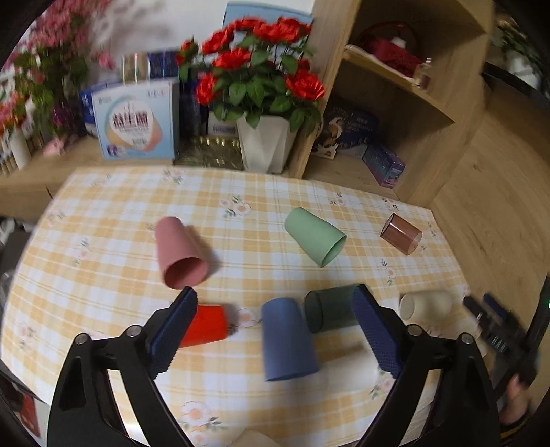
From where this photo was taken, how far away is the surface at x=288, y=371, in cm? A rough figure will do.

19

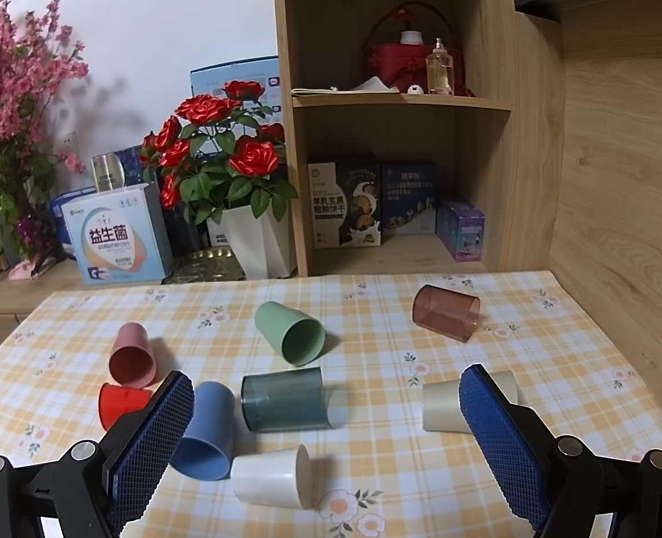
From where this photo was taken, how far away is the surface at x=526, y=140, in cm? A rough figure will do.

59

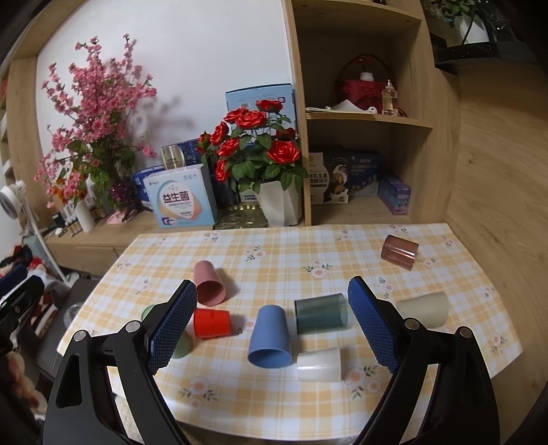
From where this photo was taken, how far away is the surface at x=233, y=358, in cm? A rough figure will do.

33

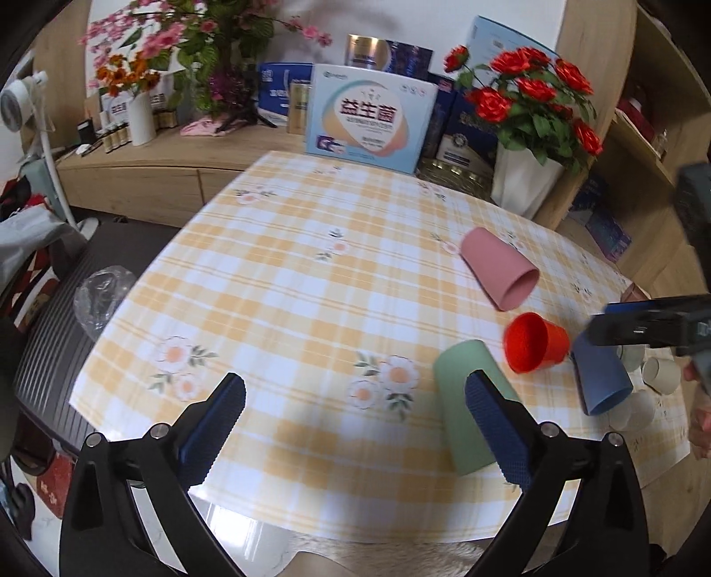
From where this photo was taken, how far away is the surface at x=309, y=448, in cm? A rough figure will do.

19

